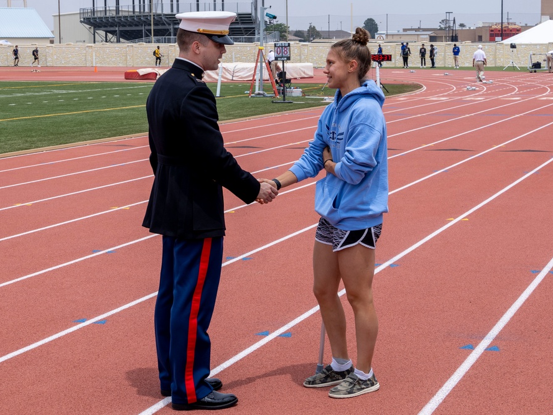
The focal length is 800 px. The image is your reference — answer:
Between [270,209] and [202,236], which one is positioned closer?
[202,236]

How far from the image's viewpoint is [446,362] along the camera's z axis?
4.73m

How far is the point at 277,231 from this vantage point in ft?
27.3

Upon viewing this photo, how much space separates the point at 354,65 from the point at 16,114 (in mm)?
20729

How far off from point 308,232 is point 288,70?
118 ft

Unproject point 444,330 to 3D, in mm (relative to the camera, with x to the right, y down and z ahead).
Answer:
(1108, 808, 5290)

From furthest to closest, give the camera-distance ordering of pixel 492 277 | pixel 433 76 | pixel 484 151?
pixel 433 76 → pixel 484 151 → pixel 492 277

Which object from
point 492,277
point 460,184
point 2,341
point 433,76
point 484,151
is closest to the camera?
point 2,341

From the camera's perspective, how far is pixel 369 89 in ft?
13.2

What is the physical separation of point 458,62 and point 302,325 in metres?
57.9

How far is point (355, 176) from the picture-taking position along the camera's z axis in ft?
13.0

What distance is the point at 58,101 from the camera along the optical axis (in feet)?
92.8

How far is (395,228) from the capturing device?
8.33 meters

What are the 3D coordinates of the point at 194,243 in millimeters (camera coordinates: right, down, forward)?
(-408, 179, 3989)

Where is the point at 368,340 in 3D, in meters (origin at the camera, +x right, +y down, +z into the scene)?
(0.48, 0.70, 4.19)

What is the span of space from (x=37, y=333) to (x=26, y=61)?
7351 cm

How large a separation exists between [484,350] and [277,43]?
2174cm

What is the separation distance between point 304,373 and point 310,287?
1.72m

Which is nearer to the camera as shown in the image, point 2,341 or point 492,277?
point 2,341

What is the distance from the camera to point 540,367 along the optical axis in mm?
4590

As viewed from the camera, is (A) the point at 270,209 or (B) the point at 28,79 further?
(B) the point at 28,79

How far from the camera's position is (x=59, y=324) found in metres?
5.53

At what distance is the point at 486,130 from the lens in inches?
700
